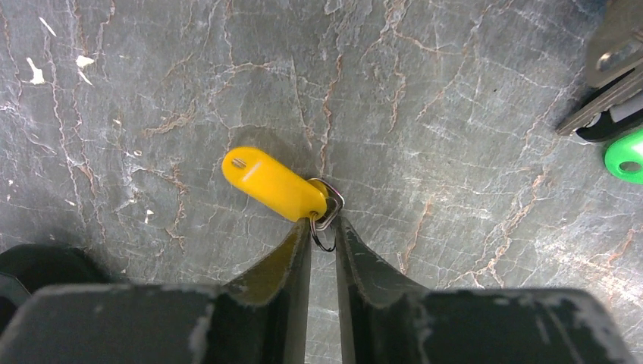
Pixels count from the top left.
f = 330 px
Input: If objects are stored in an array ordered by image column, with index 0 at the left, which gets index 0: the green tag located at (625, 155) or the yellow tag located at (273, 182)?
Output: The yellow tag
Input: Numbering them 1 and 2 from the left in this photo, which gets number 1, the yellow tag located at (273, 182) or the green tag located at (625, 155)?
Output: The yellow tag
